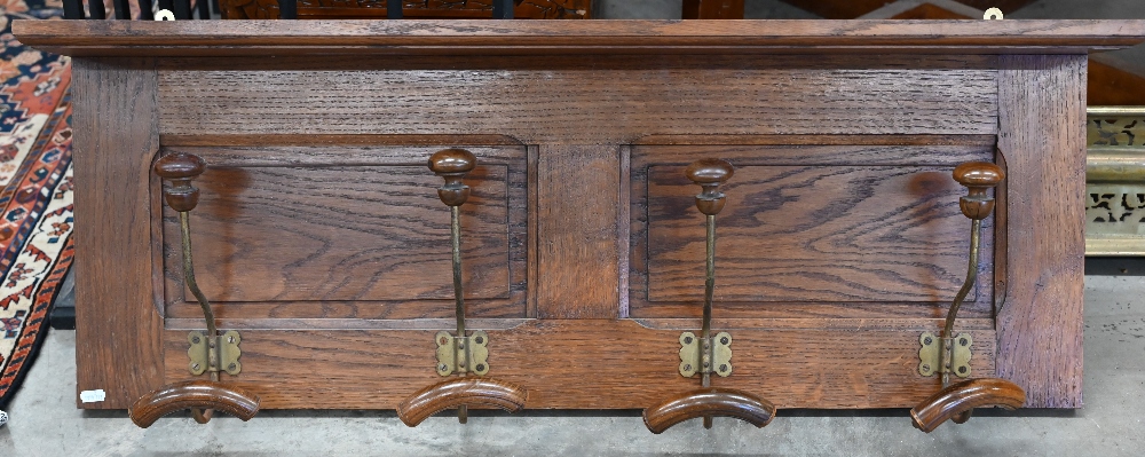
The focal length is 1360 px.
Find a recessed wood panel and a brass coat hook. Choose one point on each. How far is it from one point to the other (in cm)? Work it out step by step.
Recessed wood panel: at (349, 241), depth ~ 136.0 cm
Brass coat hook: at (459, 344), depth ~ 135.1 cm
Gap in the image plane ~ 15.0 cm
Depth gap = 136.0 - 135.1 = 0.9 cm
Total distance = sqrt(gap in the image plane**2 + depth gap**2) = sqrt(15.0**2 + 0.9**2) = 15.0 cm
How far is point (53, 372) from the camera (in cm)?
146.8
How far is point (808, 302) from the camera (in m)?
1.371
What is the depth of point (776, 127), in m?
1.347
